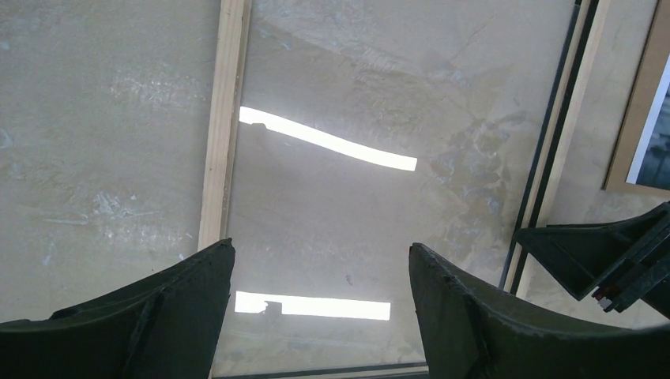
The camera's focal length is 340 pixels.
Am I to the right of the glossy pane at pixel (x=316, y=205), meaning I should slide left? (Y/N) Y
The glossy pane at pixel (x=316, y=205) — how far ahead of the fingertips along the approach axis? Round it. In the gripper's forward direction, the gap from the tips to the glossy pane at pixel (x=316, y=205) measures 11 centimetres.
